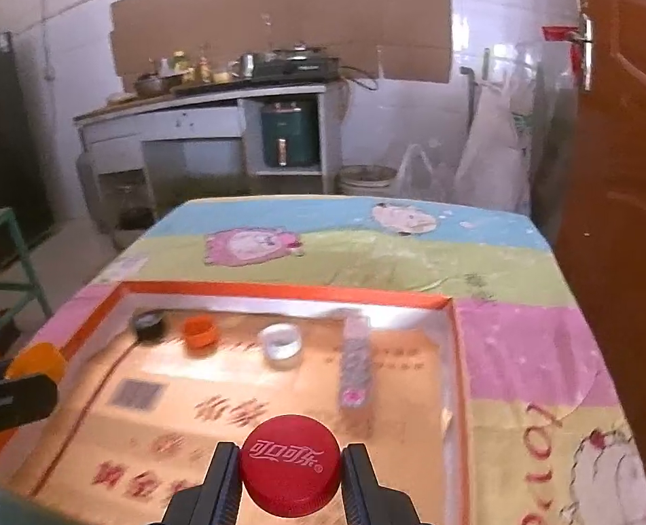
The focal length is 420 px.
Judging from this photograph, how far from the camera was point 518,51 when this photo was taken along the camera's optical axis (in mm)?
1689

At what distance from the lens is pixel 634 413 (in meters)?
0.528

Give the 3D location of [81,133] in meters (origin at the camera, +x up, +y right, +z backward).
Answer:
(0.702, -1.168, -1.780)

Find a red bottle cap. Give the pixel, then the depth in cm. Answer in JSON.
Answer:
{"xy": [291, 474], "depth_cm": 10.3}

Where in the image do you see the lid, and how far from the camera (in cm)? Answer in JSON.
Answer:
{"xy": [462, 398], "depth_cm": 22.9}

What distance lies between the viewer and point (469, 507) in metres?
0.166

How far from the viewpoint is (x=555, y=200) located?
53.54 inches

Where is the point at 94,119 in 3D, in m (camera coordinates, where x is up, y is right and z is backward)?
(0.720, -1.034, -1.685)

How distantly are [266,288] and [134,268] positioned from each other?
0.212 meters

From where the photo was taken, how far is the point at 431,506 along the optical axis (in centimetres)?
19.4

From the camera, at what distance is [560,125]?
1.325 metres

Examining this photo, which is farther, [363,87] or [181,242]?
[363,87]

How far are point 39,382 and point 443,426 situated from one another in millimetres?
227

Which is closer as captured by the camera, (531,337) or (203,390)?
(203,390)

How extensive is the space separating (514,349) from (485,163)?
1163 mm

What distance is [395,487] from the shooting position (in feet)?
0.679

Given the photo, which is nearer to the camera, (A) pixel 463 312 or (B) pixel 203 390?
(B) pixel 203 390

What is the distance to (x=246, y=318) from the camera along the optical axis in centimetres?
35.3

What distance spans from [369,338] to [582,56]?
2.890 ft
